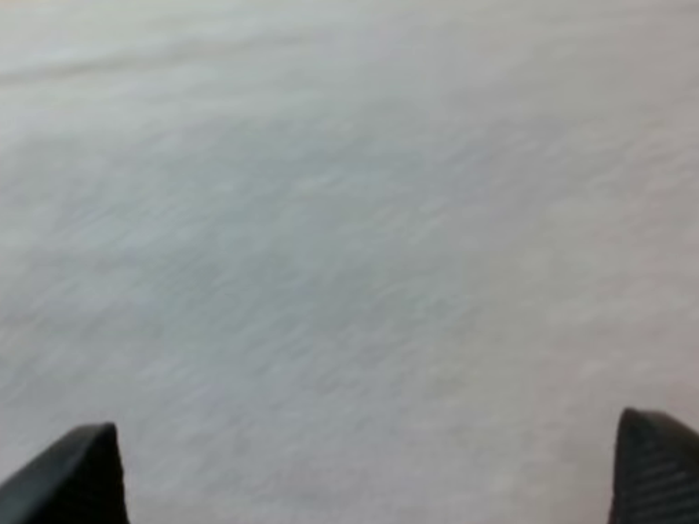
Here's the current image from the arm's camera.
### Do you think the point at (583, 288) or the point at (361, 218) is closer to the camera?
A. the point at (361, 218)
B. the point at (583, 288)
B

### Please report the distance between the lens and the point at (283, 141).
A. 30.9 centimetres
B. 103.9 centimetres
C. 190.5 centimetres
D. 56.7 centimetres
D

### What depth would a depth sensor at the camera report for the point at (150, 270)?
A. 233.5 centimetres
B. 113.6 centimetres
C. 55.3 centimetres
C

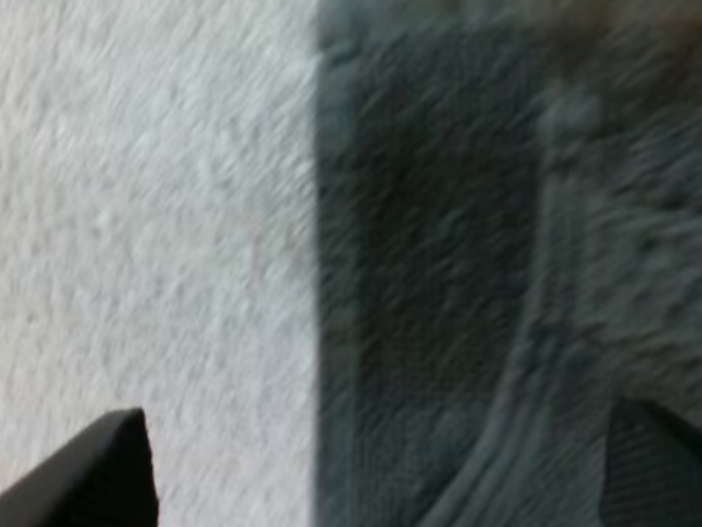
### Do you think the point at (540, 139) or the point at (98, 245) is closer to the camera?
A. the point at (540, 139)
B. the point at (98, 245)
A

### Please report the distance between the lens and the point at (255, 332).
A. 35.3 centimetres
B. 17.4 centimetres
B

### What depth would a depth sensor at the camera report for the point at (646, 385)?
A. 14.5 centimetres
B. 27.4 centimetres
A

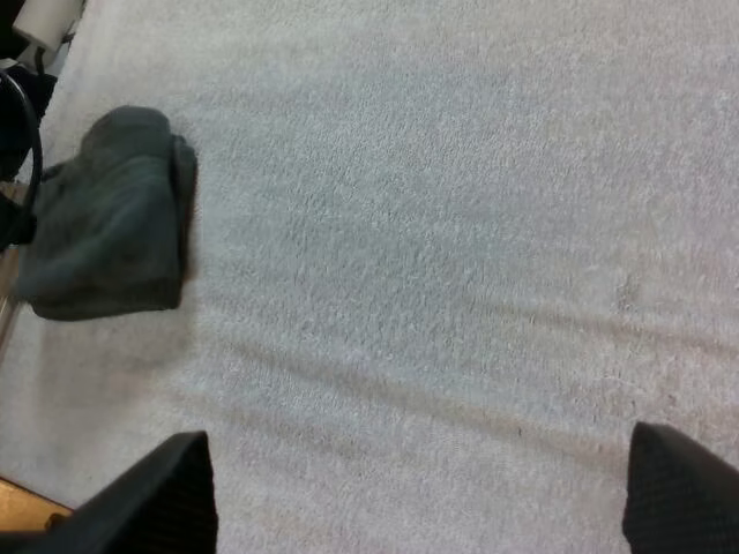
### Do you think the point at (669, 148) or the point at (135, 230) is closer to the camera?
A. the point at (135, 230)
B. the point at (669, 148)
B

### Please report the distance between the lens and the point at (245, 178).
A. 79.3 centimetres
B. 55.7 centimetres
B

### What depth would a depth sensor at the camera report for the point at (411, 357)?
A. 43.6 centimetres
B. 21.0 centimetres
A

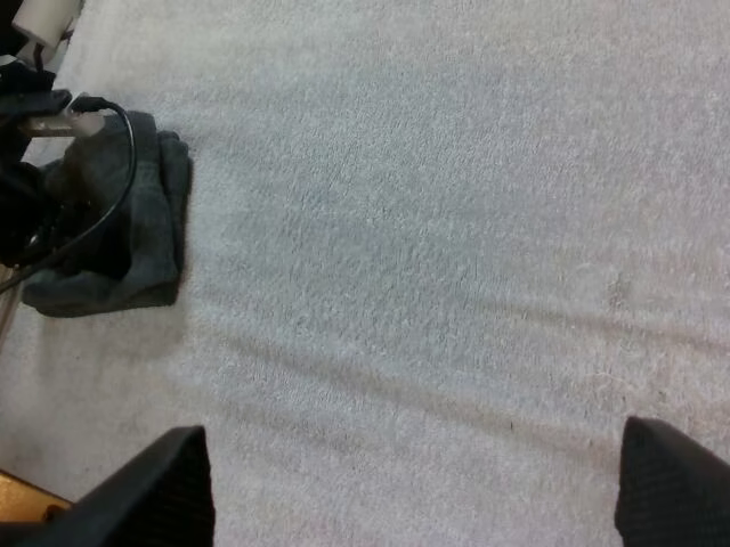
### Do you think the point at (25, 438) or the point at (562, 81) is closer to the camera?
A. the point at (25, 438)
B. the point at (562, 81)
B

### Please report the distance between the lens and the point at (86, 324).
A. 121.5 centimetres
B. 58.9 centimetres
B

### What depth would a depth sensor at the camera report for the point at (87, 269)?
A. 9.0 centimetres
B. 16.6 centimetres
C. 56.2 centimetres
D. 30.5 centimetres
C

